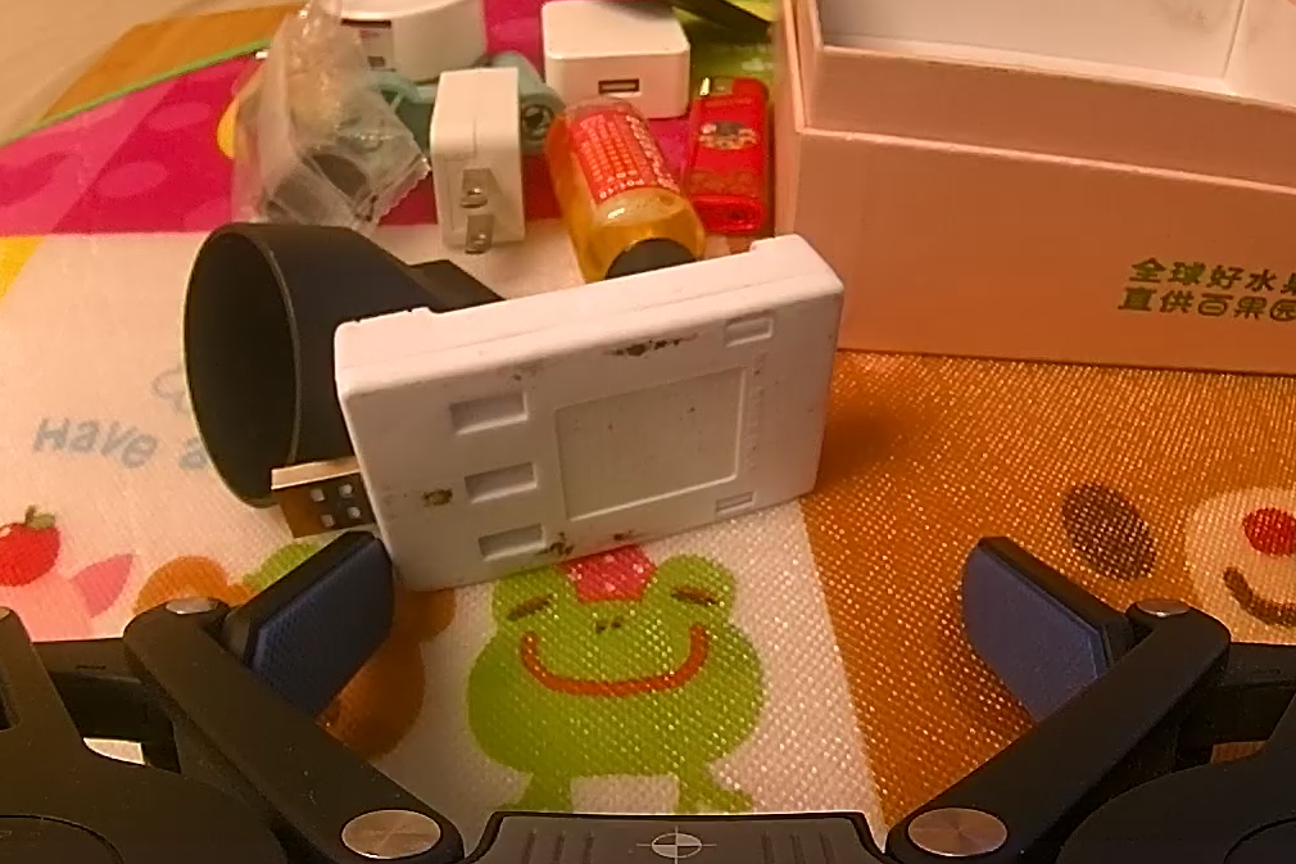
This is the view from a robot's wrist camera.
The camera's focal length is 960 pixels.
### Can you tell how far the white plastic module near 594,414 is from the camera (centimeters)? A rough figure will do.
~14cm

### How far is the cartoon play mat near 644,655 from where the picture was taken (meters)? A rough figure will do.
~0.15m

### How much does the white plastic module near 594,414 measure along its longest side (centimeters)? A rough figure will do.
~8cm

